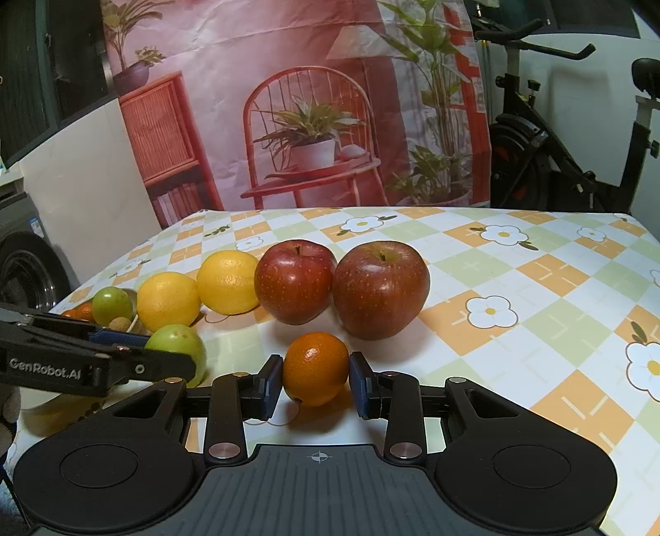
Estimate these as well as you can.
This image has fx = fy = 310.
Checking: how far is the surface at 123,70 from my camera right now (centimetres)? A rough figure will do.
58
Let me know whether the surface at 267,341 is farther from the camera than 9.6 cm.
yes
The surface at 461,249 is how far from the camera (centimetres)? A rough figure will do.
28
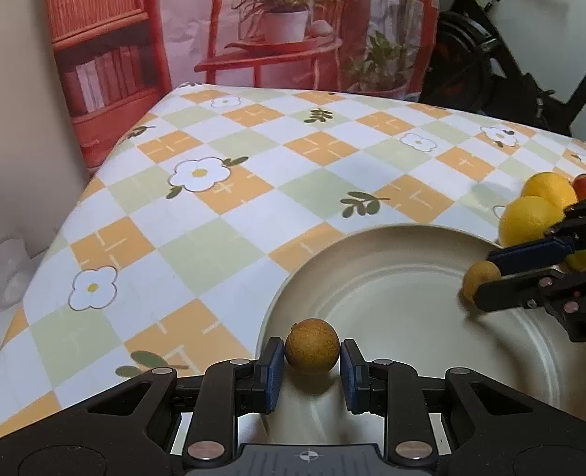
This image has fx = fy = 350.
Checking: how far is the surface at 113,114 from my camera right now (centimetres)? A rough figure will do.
61
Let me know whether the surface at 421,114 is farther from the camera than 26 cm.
yes
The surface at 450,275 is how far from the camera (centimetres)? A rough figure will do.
22
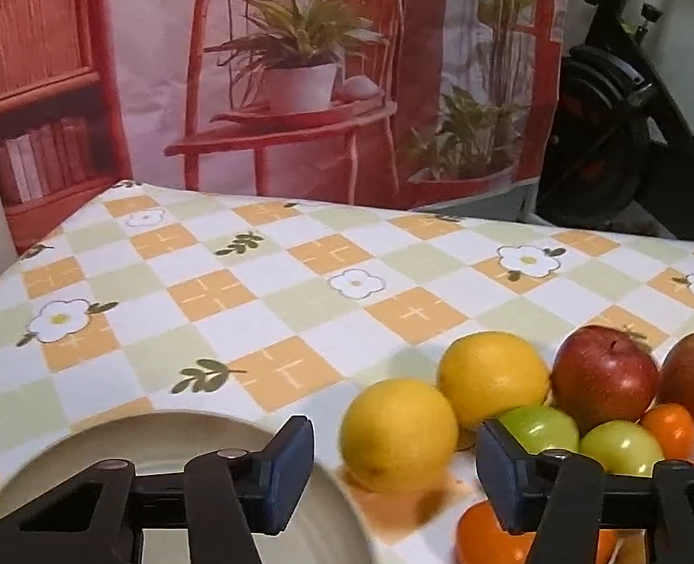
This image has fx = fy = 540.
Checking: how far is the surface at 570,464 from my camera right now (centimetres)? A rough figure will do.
9
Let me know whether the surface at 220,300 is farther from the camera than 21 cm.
yes
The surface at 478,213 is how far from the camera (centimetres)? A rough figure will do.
131
